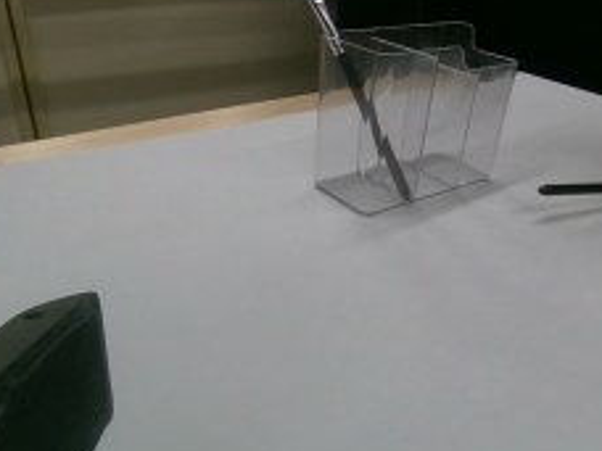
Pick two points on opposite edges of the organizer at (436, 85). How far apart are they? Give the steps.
Actual size: about 12.1 cm
Opposite edges: (415, 25), (415, 199)
Size in pixels = 199 - 25 = 174 px
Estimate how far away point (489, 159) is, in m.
0.417
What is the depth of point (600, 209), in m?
0.398
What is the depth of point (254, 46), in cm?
168.3
